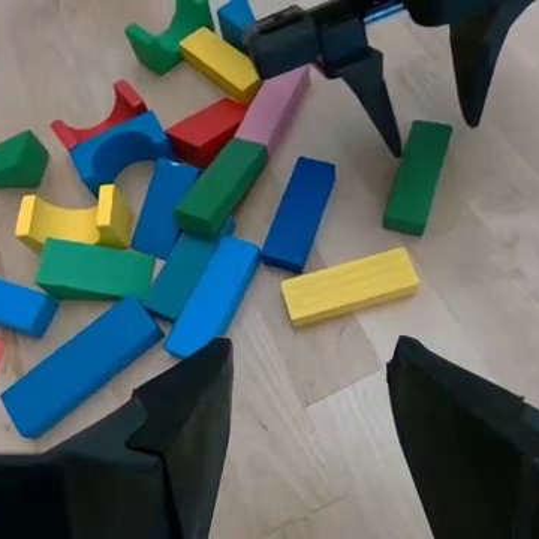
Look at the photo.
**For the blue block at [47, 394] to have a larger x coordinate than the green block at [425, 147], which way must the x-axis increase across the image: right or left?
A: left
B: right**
A

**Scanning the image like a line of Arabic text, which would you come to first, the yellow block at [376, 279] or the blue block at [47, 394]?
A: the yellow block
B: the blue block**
A

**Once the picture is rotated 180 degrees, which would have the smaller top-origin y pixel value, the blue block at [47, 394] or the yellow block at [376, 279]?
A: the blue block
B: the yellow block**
A

